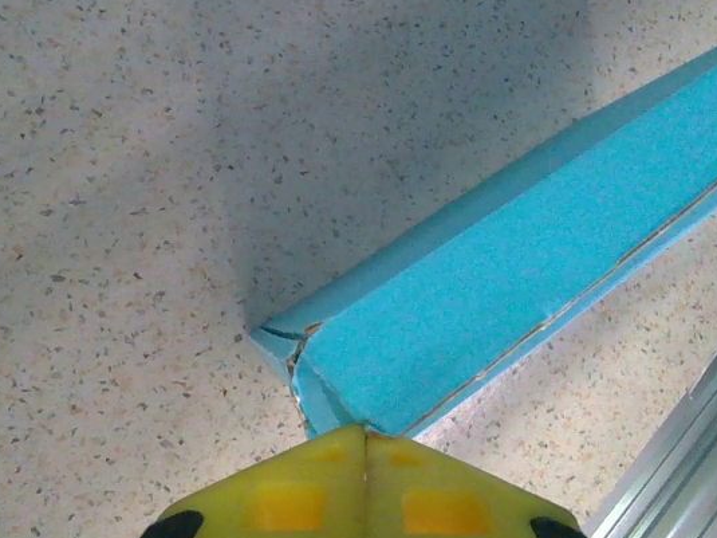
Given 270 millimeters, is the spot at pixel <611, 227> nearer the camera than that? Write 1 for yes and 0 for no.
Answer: 1
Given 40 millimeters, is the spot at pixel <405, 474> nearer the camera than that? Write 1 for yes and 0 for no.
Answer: 0
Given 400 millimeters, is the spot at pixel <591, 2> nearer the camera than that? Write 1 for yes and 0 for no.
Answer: 1
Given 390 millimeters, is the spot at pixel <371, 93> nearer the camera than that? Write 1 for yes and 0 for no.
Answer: 1
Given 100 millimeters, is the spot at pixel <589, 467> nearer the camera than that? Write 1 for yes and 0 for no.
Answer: 0
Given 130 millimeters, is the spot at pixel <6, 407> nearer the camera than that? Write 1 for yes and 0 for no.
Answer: 0
